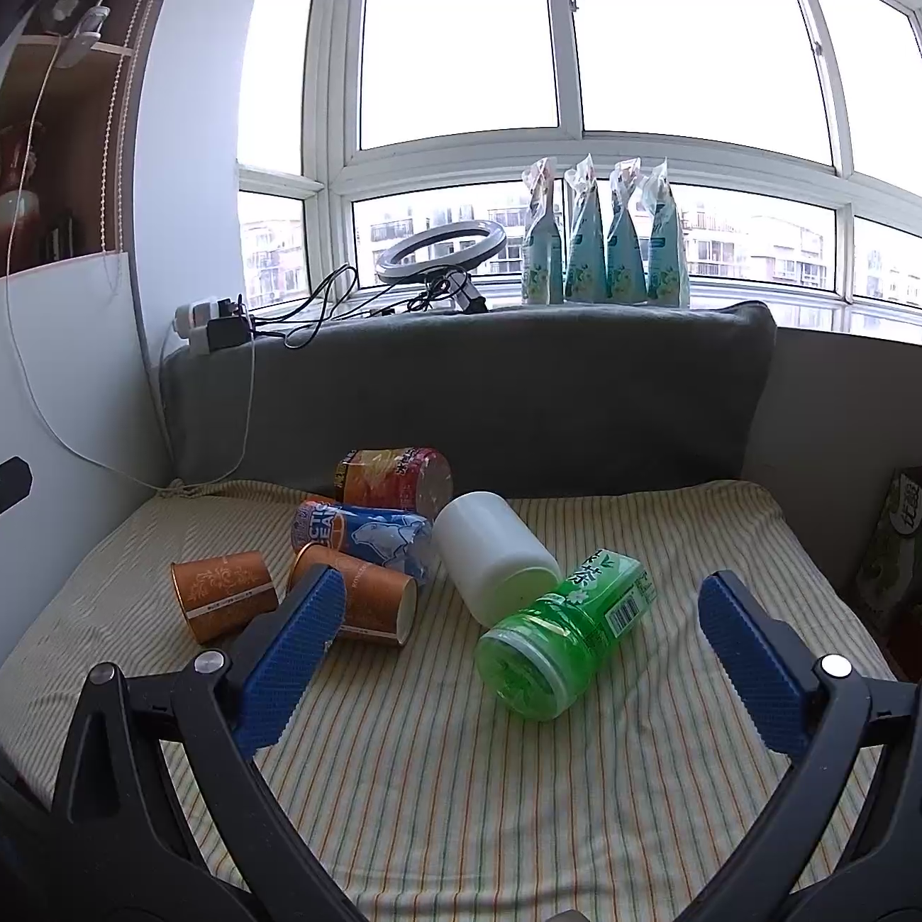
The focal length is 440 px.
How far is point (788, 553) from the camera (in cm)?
32.6
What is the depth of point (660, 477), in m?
0.490
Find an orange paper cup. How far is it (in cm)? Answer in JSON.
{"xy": [379, 596], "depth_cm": 26.7}
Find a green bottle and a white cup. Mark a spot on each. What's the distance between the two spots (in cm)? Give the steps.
Green bottle: pixel (541, 657), depth ≈ 20.4 cm
White cup: pixel (498, 564), depth ≈ 27.2 cm
Difference in the image plane ≈ 4.0 cm
Depth difference = 27.2 - 20.4 = 6.8 cm
Distance = √(difference in the image plane² + depth difference²) = √(4.0² + 6.8²) = 7.9 cm
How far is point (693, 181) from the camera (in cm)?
97.5
